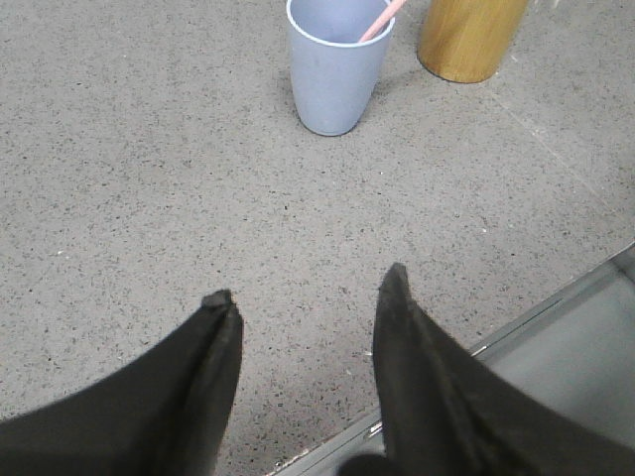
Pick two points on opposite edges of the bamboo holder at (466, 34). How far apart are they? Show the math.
Actual size ≈ 8.0 cm
Edges: (420, 41), (509, 41)
Size in the image = 509 - 420 = 89 px
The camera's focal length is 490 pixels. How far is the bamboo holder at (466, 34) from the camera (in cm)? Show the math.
Depth = focal length * actual size / size in the image = 490 * 8.0 / 89 = 44.0 cm
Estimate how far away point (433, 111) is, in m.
0.445
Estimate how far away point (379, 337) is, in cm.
12.0
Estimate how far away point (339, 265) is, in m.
0.355
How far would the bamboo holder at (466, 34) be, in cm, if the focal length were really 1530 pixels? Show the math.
Depth = focal length * actual size / size in the image = 1530 * 8.0 / 89 = 137.5 cm
